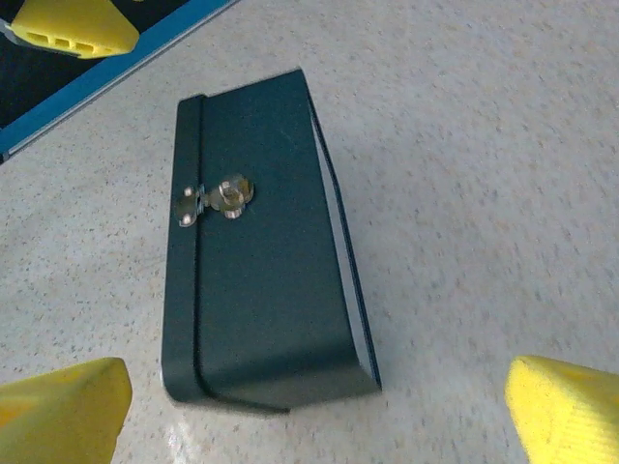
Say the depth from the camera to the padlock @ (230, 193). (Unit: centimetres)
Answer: 17.5
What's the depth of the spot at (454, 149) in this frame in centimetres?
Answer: 30.6
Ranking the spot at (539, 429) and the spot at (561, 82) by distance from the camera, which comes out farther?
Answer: spot at (561, 82)
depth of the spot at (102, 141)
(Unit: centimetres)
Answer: 44.6
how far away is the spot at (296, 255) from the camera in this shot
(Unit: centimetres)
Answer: 15.7
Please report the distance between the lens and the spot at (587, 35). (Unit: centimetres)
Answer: 32.1
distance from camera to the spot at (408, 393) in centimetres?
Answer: 23.4
